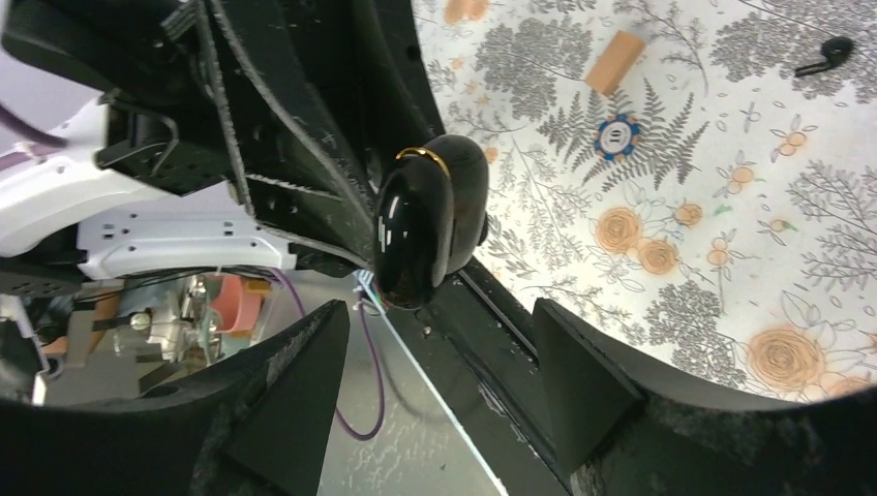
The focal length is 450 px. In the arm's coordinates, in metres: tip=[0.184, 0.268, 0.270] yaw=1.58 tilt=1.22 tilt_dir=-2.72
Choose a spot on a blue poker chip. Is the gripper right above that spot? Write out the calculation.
Blue poker chip: at (620, 128)
Spot straight below the gripper: (708, 315)
Error right in the image ~ -0.053 m
Error up in the image ~ 0.161 m
Image right, in the arm's axes = (cos(yaw), sin(yaw)) = (cos(1.58), sin(1.58)) = (-0.009, 1.000)
Image up, in the arm's axes = (-sin(yaw), cos(yaw)) = (-1.000, -0.009)
Move = error right * image right + error up * image up = -0.053 * (-0.009, 1.000) + 0.161 * (-1.000, -0.009) = (-0.161, -0.054) m
New position = tip + move = (0.184, 0.268) + (-0.161, -0.054) = (0.023, 0.214) m
Distance to move = sqrt((-0.161)**2 + (-0.054)**2) = 0.170 m
Lined up (within 0.02 m)? 0.170 >= 0.02, so no
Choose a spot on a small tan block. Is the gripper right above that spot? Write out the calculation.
Small tan block: at (616, 61)
Spot straight below the gripper: (708, 315)
Error right in the image ~ -0.046 m
Error up in the image ~ 0.217 m
Image right, in the arm's axes = (cos(yaw), sin(yaw)) = (cos(1.58), sin(1.58)) = (-0.009, 1.000)
Image up, in the arm's axes = (-sin(yaw), cos(yaw)) = (-1.000, -0.009)
Move = error right * image right + error up * image up = -0.046 * (-0.009, 1.000) + 0.217 * (-1.000, -0.009) = (-0.217, -0.048) m
New position = tip + move = (0.184, 0.268) + (-0.217, -0.048) = (-0.033, 0.220) m
Distance to move = sqrt((-0.217)**2 + (-0.048)**2) = 0.222 m
Lined up (within 0.02 m)? 0.222 >= 0.02, so no
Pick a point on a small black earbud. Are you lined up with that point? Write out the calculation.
Small black earbud: at (839, 47)
Spot straight below the gripper: (708, 315)
Error right in the image ~ 0.093 m
Error up in the image ~ 0.165 m
Image right, in the arm's axes = (cos(yaw), sin(yaw)) = (cos(1.58), sin(1.58)) = (-0.009, 1.000)
Image up, in the arm's axes = (-sin(yaw), cos(yaw)) = (-1.000, -0.009)
Move = error right * image right + error up * image up = 0.093 * (-0.009, 1.000) + 0.165 * (-1.000, -0.009) = (-0.166, 0.092) m
New position = tip + move = (0.184, 0.268) + (-0.166, 0.092) = (0.018, 0.360) m
Distance to move = sqrt((-0.166)**2 + 0.092**2) = 0.190 m
Lined up (within 0.02 m)? 0.190 >= 0.02, so no
